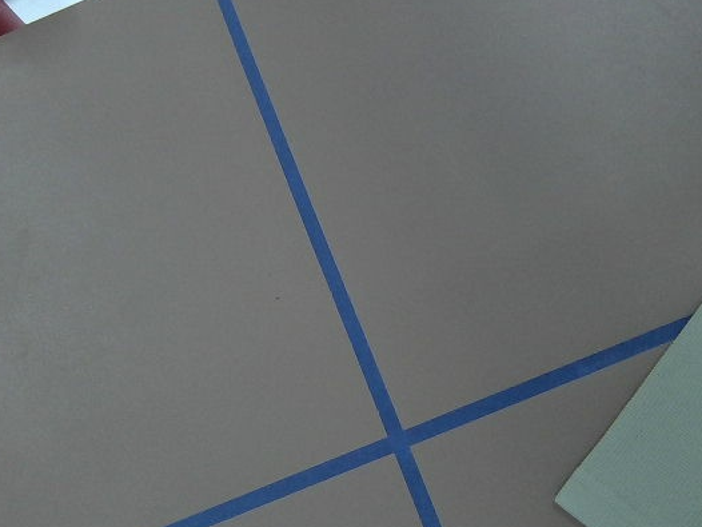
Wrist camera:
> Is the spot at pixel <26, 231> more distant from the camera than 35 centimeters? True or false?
True
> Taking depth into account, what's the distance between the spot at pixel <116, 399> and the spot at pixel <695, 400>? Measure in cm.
35.5 centimeters
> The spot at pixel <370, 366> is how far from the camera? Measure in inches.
15.2 inches
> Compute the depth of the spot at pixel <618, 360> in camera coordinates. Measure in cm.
37.2 centimeters
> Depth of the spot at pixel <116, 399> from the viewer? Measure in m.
0.398 meters
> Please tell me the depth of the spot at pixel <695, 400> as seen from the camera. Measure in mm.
360 millimeters
